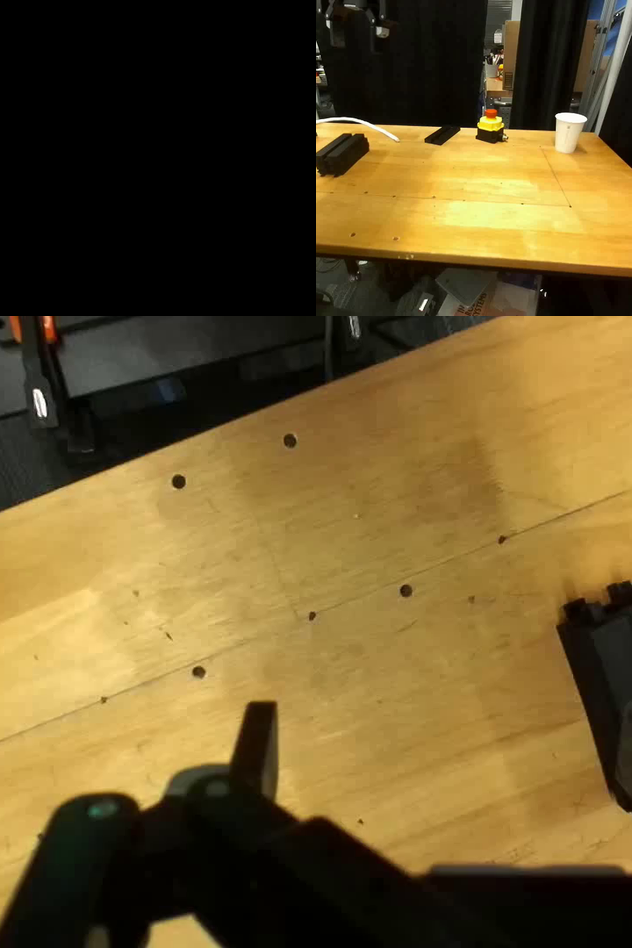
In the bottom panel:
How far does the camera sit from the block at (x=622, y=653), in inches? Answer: 17.1 inches
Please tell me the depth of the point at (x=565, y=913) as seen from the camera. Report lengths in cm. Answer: 8.7 centimeters
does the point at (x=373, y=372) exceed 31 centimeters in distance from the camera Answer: yep
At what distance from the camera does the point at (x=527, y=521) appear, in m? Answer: 0.458 meters
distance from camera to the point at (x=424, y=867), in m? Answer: 0.500 meters
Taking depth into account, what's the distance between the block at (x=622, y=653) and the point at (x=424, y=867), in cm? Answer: 21.8 centimeters
